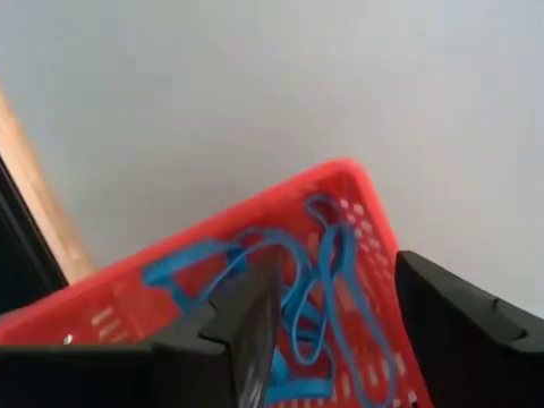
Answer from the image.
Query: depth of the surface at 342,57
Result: Around 16.3 centimeters
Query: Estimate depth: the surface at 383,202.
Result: Around 17.2 centimeters
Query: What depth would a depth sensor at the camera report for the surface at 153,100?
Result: Around 17.9 centimeters
